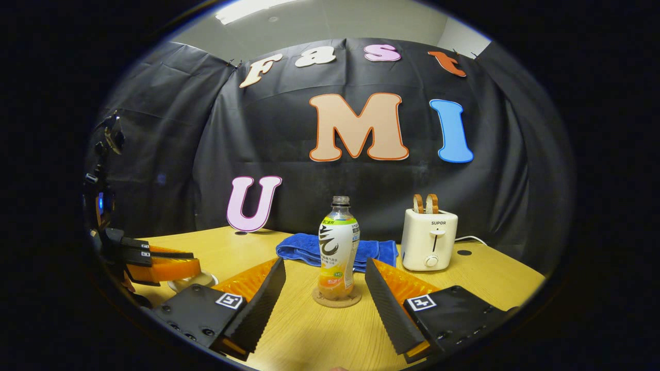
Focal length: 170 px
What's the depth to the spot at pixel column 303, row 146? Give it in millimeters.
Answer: 668 millimeters
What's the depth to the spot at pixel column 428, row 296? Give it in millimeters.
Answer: 63 millimeters
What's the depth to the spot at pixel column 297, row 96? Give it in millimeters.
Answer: 667 millimeters
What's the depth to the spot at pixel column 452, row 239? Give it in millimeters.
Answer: 298 millimeters
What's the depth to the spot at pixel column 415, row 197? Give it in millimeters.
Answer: 442 millimeters
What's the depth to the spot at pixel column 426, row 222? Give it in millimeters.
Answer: 325 millimeters
